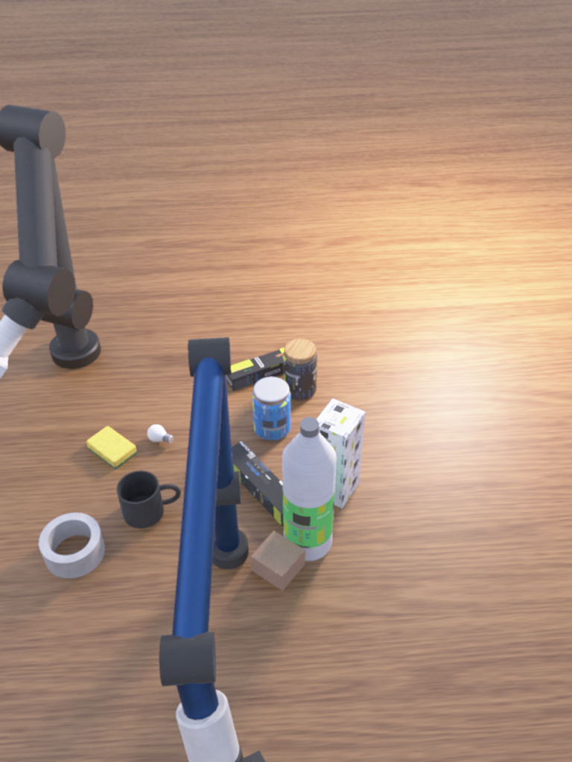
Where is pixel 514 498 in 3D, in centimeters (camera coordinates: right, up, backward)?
(43.8, -22.5, -147.8)

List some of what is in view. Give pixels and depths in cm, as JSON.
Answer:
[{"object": "jar", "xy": [271, 408], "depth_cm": 152.2}, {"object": "bulb", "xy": [159, 434], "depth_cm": 157.0}]

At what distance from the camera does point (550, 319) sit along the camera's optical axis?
6.129 feet

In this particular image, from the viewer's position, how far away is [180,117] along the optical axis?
2.70 metres

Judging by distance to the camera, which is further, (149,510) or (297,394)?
(297,394)

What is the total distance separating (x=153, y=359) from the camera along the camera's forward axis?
1.78 metres

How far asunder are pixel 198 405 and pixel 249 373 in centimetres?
63.5

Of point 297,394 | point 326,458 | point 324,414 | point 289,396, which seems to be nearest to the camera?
point 326,458

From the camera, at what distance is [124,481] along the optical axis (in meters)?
1.43

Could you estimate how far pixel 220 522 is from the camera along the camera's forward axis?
1.30m

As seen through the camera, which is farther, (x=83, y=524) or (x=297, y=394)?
(x=297, y=394)

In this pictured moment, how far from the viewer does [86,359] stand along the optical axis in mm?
1749

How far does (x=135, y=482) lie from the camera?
1457mm

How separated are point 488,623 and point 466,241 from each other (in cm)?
115.4

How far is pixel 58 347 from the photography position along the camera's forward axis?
1761 millimetres

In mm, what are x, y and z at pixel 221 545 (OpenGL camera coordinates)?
(-112, -288, -1345)

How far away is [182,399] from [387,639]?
68.7 cm

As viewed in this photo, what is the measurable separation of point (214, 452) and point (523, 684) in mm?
635
